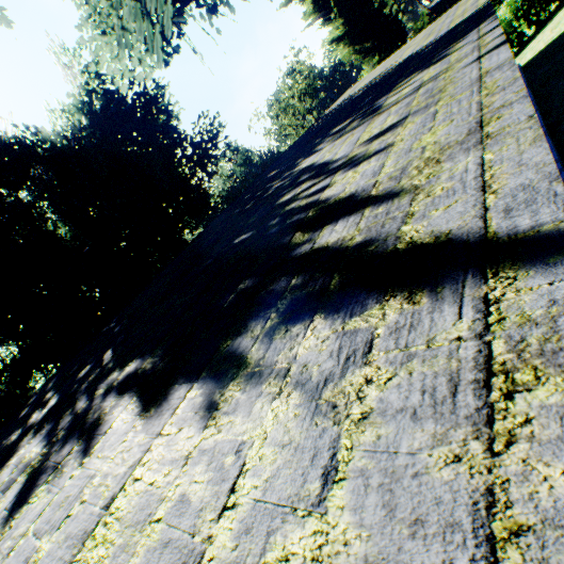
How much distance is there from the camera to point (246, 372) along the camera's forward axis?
156 centimetres

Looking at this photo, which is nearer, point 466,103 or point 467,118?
point 467,118

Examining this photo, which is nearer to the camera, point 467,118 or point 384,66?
point 467,118

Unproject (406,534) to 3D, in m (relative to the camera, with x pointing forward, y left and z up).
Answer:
(0.68, -0.24, -0.48)

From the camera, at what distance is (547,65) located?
12449mm

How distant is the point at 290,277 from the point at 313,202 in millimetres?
1406

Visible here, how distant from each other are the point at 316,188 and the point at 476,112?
68.2 inches

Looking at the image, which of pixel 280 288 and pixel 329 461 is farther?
pixel 280 288

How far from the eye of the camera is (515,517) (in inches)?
23.4

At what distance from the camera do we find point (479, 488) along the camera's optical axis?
657 millimetres

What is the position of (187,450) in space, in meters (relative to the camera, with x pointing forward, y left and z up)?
(1.39, 0.38, -0.67)

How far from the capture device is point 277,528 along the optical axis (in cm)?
86

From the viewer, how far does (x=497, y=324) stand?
903 mm

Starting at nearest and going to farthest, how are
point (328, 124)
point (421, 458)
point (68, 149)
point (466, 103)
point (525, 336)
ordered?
1. point (421, 458)
2. point (525, 336)
3. point (466, 103)
4. point (328, 124)
5. point (68, 149)

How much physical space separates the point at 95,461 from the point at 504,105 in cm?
313

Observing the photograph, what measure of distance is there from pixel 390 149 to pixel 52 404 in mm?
4461

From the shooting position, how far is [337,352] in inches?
49.0

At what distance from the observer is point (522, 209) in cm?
119

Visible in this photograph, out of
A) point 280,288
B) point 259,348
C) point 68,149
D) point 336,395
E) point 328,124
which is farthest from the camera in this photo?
point 68,149

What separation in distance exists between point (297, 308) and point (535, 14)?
23247 mm

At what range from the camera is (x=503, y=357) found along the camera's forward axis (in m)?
0.82

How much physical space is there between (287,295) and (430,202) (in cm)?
88

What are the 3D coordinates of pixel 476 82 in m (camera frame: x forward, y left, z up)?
(2.84, -1.63, 1.68)
